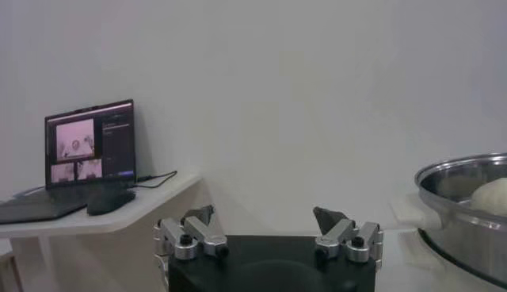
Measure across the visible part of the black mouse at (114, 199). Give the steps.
Actual size ≈ 9.9 cm
Opposite edges: (87, 209), (134, 192)
Apparent size = √((134 − 87)² + (209 − 192)²) = 50 px
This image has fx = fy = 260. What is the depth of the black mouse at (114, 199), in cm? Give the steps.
Depth = focal length × actual size ÷ apparent size = 260 × 9.9 ÷ 50 = 51.5 cm
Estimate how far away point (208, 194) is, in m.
0.792
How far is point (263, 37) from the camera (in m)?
0.709
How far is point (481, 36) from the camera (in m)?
0.582
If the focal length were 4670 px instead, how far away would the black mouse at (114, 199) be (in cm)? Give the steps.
Depth = focal length × actual size ÷ apparent size = 4670 × 9.9 ÷ 50 = 924.7 cm
